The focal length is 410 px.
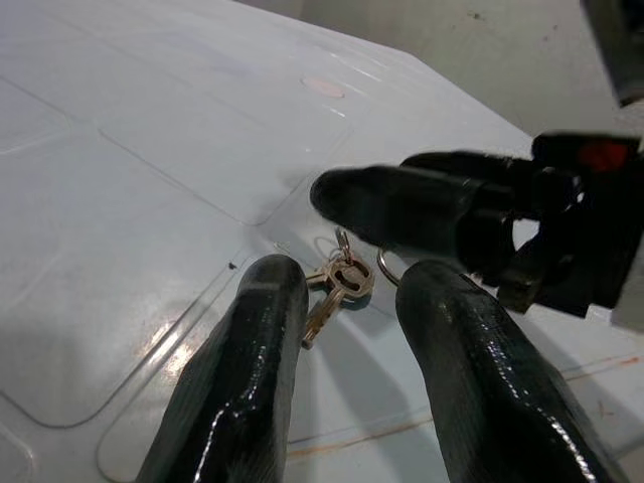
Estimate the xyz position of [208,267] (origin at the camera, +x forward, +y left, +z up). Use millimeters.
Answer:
(163, 47, -10)

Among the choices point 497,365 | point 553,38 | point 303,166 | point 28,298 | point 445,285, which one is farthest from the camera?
point 553,38

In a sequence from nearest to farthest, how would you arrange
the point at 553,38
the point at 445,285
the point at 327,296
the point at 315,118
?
the point at 445,285 < the point at 327,296 < the point at 315,118 < the point at 553,38

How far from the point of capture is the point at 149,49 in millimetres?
358

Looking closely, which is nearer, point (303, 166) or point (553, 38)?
point (303, 166)

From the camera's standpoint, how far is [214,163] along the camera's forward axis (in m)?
0.231

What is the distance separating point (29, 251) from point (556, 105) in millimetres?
961

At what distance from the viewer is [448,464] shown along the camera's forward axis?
7.2cm

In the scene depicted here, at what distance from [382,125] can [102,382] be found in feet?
1.139

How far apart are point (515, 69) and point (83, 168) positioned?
96.3 cm

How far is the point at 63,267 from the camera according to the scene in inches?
5.47

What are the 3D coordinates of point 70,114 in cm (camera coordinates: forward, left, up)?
(22.4, 14.1, 7.0)

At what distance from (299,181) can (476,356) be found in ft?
0.636

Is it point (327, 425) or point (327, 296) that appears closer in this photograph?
point (327, 425)

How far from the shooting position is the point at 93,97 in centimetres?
25.0

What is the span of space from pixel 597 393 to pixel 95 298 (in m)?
0.207

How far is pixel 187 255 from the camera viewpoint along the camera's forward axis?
16.4 centimetres

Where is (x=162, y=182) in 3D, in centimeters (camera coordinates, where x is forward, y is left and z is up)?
(19.9, 8.0, 2.9)

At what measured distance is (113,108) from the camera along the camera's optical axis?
0.246 metres

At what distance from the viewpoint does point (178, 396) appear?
0.062 metres

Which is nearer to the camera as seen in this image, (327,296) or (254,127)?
(327,296)

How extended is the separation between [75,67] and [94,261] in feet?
0.663

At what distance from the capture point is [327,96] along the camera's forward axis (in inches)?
16.64
